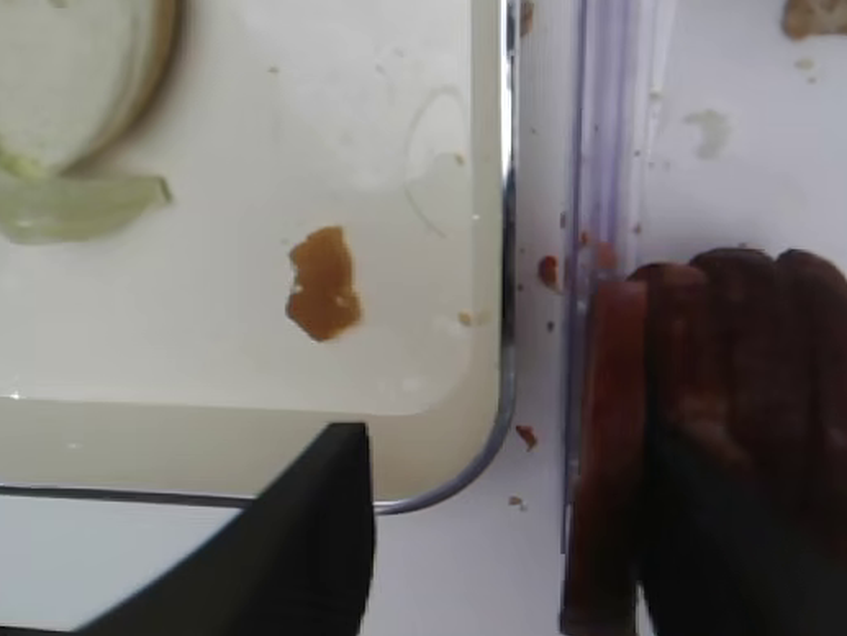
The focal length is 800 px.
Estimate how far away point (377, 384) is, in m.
0.18
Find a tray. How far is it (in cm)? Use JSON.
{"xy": [390, 145], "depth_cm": 16.9}
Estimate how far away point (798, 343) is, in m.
0.12
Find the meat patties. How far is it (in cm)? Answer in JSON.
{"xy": [765, 408], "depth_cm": 12.2}
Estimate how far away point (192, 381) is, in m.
0.19
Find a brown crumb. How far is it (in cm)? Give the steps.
Position in the image: (325, 284)
Edges: (310, 235), (329, 339)
Size in pixels = √((329 − 310)² + (339 − 235)²) = 106 px
Physical size ≈ 2.4 cm
Distance from the camera = focal length × physical size ÷ size in pixels = 800 × 2.4 ÷ 106 = 18.1 cm
